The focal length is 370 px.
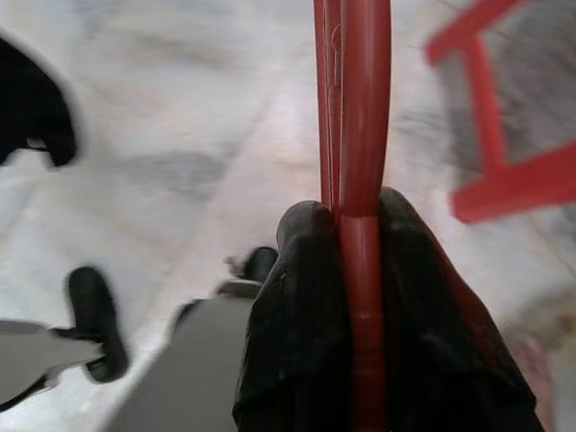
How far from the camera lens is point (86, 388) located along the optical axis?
61.9 centimetres

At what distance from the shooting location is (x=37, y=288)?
2.029 ft

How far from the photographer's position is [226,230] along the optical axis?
24.49 inches

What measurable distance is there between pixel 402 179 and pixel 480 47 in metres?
0.222

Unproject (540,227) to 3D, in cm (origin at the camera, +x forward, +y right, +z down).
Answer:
(62.9, 43.3, 2.0)

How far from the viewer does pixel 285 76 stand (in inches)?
24.59

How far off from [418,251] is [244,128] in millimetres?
588

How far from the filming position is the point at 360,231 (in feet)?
0.229

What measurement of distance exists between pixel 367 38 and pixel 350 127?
15 millimetres

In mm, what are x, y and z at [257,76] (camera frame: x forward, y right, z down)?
(624, -52, -236)

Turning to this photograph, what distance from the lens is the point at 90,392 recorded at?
0.620 meters

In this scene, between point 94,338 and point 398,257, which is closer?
point 398,257

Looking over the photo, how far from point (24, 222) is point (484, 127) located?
73.7cm

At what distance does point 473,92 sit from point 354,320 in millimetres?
570

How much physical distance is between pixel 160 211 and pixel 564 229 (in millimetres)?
686

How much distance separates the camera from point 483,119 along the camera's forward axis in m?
0.522

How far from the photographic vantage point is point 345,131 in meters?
0.069

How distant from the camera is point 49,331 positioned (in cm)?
46.6

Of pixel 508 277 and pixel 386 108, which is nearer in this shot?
pixel 386 108

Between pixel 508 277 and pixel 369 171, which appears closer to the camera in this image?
pixel 369 171

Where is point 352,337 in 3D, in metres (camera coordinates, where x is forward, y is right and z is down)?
(0.064, 0.011, 0.021)
